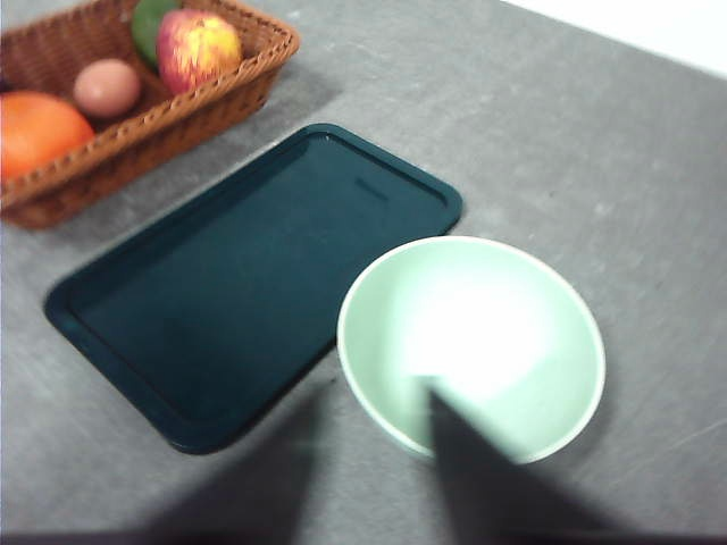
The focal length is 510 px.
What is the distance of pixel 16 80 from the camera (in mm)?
433

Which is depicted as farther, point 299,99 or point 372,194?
point 299,99

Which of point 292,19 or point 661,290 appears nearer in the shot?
point 661,290

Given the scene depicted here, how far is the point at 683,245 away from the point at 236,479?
40.5cm

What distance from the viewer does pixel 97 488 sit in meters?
0.26

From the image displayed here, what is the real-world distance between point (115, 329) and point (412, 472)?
0.20 meters

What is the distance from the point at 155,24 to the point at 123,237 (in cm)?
20.1

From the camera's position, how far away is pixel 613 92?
519 mm

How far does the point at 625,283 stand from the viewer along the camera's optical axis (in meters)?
0.36

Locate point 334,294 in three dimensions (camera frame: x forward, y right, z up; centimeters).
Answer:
(34.1, -2.6, -1.6)

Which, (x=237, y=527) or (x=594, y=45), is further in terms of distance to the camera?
(x=594, y=45)

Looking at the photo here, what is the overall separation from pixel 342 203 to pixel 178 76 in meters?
0.17

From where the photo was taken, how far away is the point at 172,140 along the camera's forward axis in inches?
15.68

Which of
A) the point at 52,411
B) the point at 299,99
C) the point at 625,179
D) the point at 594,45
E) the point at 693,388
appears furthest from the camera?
the point at 594,45

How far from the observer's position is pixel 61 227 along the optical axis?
0.37 meters

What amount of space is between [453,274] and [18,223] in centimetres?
29.1

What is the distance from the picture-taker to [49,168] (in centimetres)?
32.2

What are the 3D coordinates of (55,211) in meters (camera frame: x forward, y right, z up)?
(0.357, -0.220, 0.041)

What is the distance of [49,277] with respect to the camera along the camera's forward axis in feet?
1.12

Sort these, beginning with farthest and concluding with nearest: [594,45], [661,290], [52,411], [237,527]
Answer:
[594,45] > [661,290] > [52,411] > [237,527]

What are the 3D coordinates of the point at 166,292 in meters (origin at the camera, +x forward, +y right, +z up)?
(0.335, -0.135, -0.014)

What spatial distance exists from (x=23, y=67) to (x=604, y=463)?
0.53 m

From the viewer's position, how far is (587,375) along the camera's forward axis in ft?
0.87
